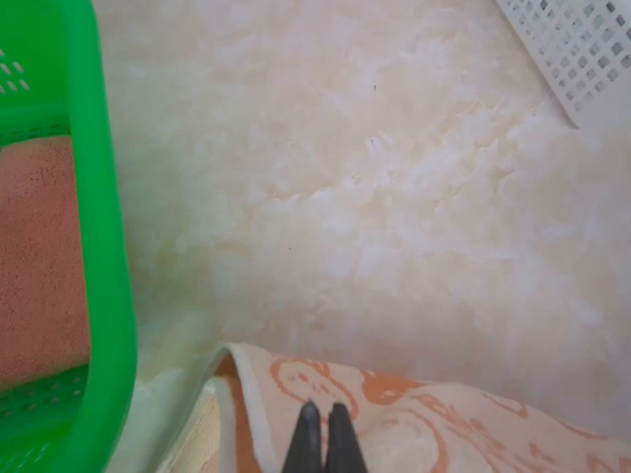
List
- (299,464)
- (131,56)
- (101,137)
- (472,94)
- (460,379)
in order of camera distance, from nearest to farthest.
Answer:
(299,464), (101,137), (460,379), (131,56), (472,94)

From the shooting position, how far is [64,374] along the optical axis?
21.6cm

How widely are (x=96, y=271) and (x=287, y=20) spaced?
0.25 meters

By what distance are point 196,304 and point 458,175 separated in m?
0.21

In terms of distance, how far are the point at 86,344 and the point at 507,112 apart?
33.4 centimetres

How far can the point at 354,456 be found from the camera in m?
0.08

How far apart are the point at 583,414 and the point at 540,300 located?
0.07m

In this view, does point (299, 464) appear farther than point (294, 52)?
No

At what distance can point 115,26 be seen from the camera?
0.28m

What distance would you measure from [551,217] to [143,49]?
0.34 metres

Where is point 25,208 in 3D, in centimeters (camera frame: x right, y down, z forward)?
(-16.9, -1.6, 21.5)

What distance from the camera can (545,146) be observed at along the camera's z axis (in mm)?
291

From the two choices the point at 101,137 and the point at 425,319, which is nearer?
the point at 101,137

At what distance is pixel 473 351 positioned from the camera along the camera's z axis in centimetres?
24.5

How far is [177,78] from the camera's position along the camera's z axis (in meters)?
0.27

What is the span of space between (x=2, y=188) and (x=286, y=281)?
0.17 m

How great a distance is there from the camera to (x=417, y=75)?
296mm

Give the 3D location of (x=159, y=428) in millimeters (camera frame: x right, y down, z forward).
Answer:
(-90, 104, 218)

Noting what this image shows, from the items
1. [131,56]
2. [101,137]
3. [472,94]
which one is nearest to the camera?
[101,137]

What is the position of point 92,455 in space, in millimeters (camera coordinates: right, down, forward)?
(-76, 70, 130)

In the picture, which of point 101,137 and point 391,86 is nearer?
point 101,137

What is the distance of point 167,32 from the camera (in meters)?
0.28

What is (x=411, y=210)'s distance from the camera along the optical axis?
0.27m
